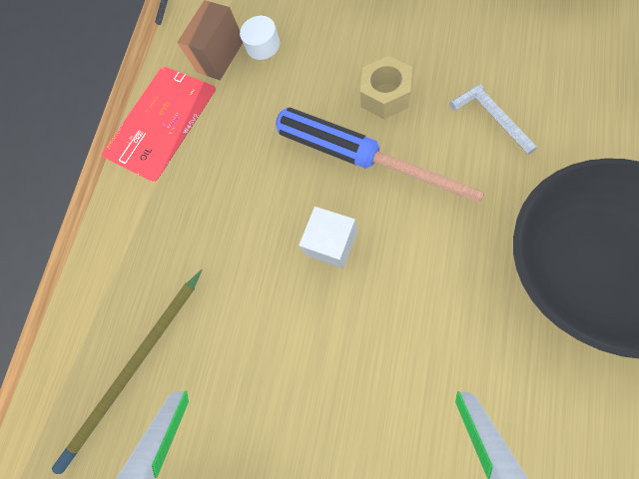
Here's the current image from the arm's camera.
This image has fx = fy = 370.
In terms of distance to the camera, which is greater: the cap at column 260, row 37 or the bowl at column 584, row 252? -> The cap
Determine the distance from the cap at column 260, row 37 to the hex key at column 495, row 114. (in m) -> Approximately 0.172 metres
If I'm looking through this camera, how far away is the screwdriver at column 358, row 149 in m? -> Approximately 0.229 metres
